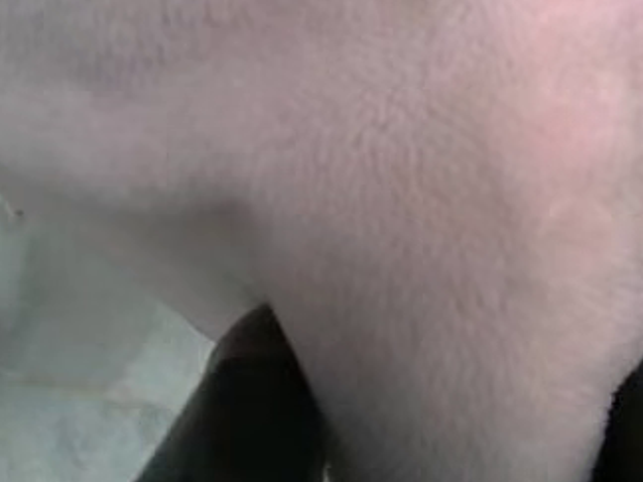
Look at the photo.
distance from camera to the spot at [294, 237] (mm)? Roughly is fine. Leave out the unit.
63
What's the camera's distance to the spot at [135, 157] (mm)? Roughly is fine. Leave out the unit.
66
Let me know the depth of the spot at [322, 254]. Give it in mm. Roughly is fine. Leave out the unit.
62
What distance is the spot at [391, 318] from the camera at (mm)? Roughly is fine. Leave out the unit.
62
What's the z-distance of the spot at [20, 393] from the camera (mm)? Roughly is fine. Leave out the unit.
666
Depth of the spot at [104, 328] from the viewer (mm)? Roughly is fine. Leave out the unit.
674
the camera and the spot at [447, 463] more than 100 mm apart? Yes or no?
No.
